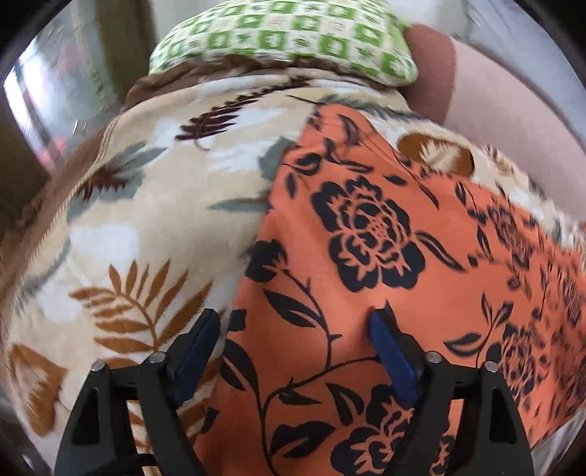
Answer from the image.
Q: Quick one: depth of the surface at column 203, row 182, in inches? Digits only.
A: 7.2
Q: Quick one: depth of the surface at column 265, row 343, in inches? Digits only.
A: 3.9
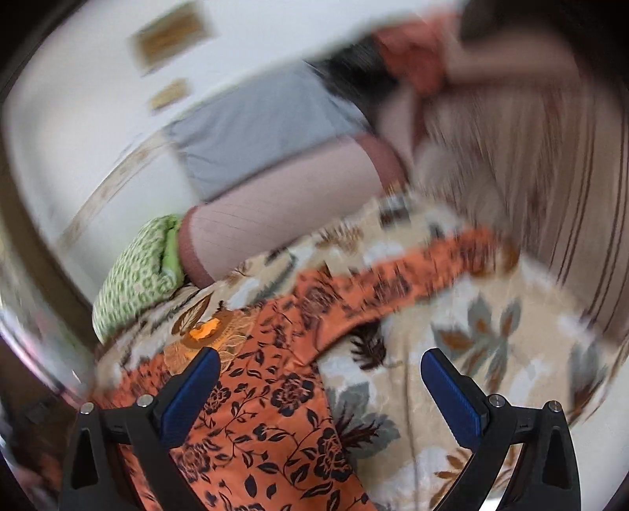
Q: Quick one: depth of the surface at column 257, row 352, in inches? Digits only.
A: 14.7
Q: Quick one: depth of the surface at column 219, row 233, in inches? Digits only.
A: 28.1
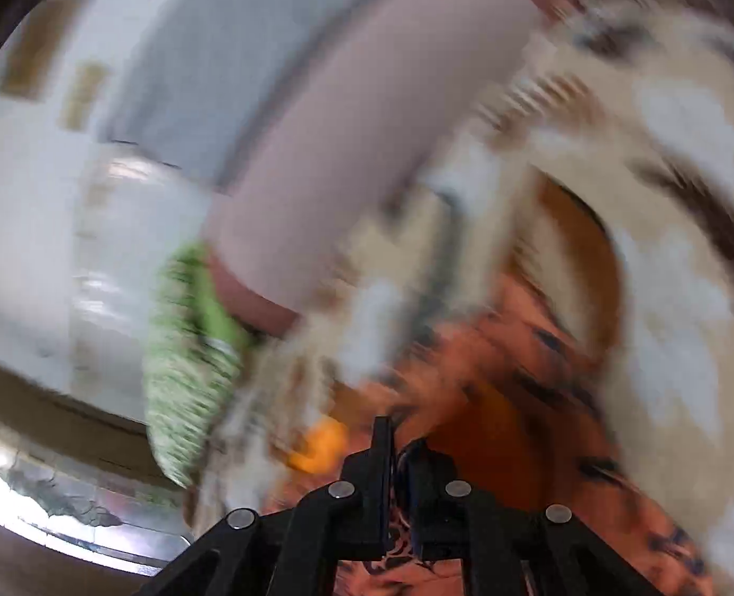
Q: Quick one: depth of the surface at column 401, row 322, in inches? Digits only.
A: 10.1
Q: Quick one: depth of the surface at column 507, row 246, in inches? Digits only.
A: 7.8
